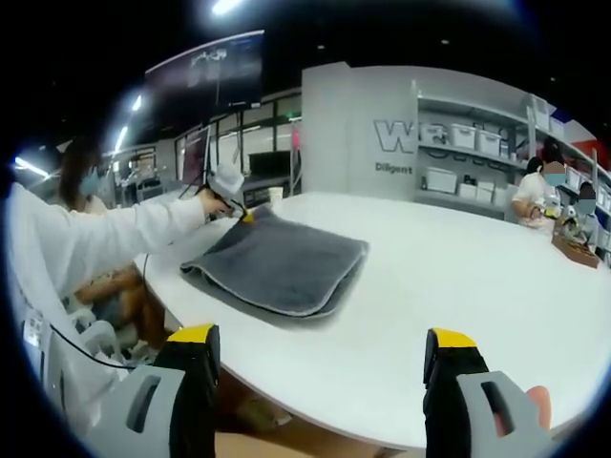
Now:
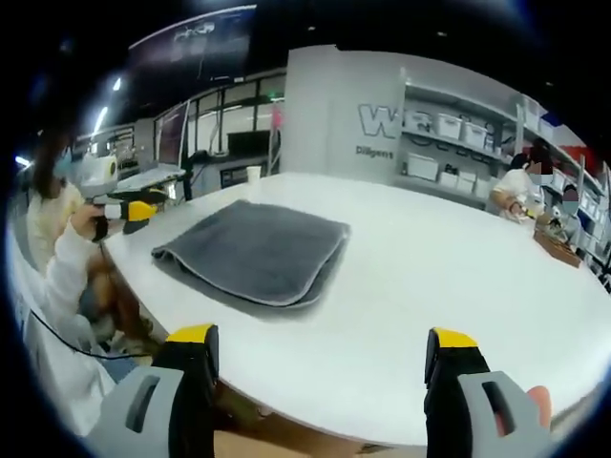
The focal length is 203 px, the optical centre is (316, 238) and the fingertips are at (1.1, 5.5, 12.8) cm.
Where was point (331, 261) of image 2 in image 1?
[349, 277]
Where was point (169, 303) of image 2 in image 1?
[195, 313]
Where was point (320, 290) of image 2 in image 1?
[338, 303]
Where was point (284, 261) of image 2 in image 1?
[304, 277]
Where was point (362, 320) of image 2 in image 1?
[376, 330]
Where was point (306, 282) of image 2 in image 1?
[325, 296]
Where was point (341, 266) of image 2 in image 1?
[358, 282]
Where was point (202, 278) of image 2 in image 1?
[228, 290]
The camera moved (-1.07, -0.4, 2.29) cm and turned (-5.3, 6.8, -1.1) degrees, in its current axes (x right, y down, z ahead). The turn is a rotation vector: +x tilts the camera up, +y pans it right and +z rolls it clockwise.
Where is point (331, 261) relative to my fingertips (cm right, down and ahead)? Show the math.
Same point in image 1: (349, 277)
Lens distortion: small
With the camera's turn undone = (349, 277) rotated by (5.3, -6.8, 1.1) degrees = (324, 258)
Parallax in x = 324 - 331 = -7 px, too small to triangulate
Estimated depth ~ 35.2 cm
Right of the camera = (x - centre x) * depth / focal length = (331 - 316) * 35.2 / 203 = 2.6 cm
Down from the camera = (y - centre y) * depth / focal length = (261 - 238) * 35.2 / 203 = 4.0 cm
Offset = (right, down, depth) - fingertips = (2.6, 4.0, 35.2) - (1.1, 5.5, 12.8) = (1.5, -1.5, 22.4) cm
If I closed now, would that point be between the fingertips? no
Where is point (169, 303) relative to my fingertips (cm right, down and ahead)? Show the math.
Same point in image 1: (195, 313)
Lens distortion: too large to triangulate
Estimated depth ~ 22.8 cm
Right of the camera ~ -21.6 cm
Down from the camera ~ 9.7 cm
Offset = (right, down, depth) - fingertips = (-21.6, 9.7, 22.8) - (1.1, 5.5, 12.8) = (-22.7, 4.2, 10.0) cm
If I closed now, would that point be between the fingertips? no
